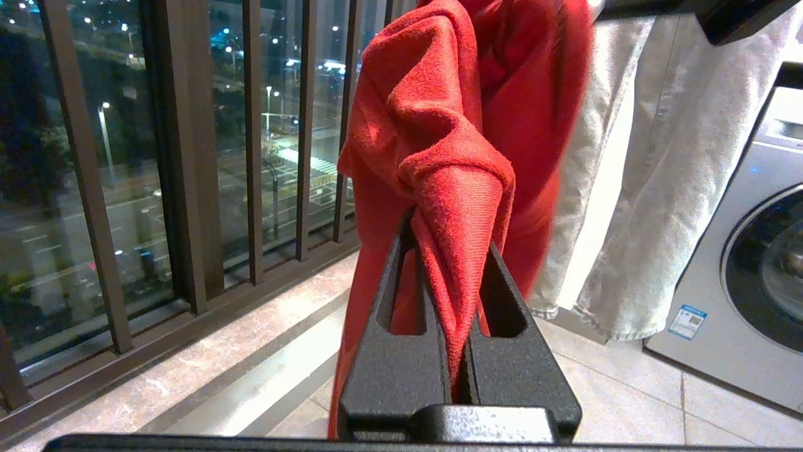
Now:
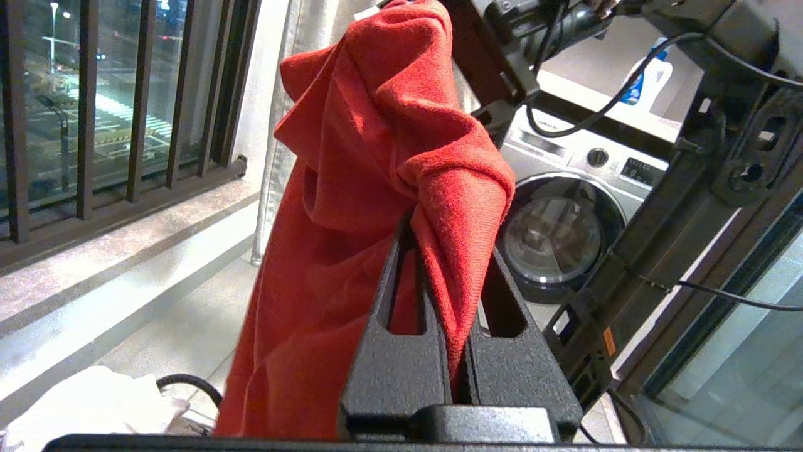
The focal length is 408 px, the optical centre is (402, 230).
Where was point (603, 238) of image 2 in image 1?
out of view
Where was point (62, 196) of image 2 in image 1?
[285, 239]
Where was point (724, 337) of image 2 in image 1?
out of view
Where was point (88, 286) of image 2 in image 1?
[306, 325]
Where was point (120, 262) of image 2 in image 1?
[330, 302]
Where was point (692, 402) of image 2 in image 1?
out of view
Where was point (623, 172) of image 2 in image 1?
out of view
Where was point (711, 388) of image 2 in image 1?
out of view
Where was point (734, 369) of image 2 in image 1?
out of view
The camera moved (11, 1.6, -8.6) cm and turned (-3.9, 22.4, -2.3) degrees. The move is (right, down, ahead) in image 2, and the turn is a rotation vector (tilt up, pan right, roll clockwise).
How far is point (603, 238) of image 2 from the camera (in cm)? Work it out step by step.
In image 1: out of view, so can't triangulate
Depth ≈ 140.6 cm
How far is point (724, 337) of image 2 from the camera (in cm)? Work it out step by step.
In image 1: out of view, so can't triangulate
Depth ≈ 129.1 cm
